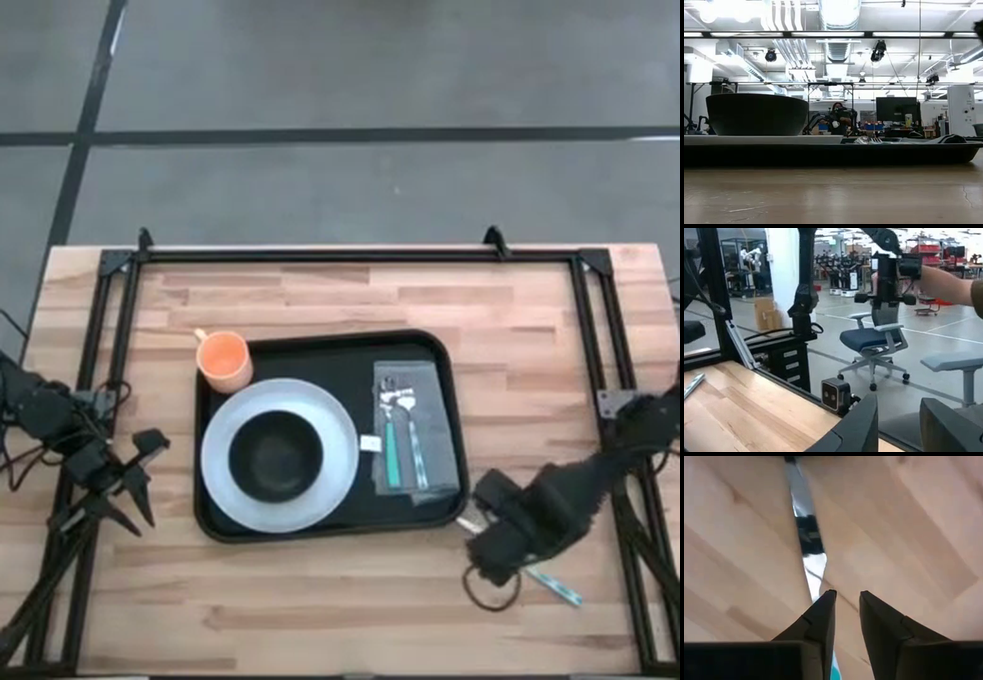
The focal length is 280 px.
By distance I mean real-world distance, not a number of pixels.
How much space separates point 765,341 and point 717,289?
198 mm

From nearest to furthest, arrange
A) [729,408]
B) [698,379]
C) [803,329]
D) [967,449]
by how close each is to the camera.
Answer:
[967,449], [729,408], [698,379], [803,329]

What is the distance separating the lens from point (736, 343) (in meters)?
0.745

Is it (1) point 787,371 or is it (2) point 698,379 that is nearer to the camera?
(2) point 698,379

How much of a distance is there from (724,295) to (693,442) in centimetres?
41.4

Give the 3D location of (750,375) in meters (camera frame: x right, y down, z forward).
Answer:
(-0.184, 0.081, 0.656)

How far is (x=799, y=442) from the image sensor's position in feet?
1.314

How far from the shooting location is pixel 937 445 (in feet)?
0.259

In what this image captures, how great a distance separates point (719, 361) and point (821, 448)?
75.0 cm

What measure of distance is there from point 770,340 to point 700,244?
11.80 inches

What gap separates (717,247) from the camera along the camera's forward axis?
28.11 inches

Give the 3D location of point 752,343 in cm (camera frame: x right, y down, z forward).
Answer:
(-23.0, 1.2, 84.6)

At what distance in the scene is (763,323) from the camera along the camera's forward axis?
3662 mm

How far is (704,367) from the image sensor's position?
2.391 feet

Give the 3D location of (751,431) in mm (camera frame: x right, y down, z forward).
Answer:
(-124, 140, 439)

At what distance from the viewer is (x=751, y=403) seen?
0.527 metres

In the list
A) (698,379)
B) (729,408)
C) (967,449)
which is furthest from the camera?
(698,379)

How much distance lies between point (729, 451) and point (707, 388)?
247 mm

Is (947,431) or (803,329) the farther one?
(803,329)

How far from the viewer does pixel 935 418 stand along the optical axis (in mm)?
81

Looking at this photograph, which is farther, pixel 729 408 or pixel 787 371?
pixel 787 371

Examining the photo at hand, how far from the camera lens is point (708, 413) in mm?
506

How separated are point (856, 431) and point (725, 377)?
635mm
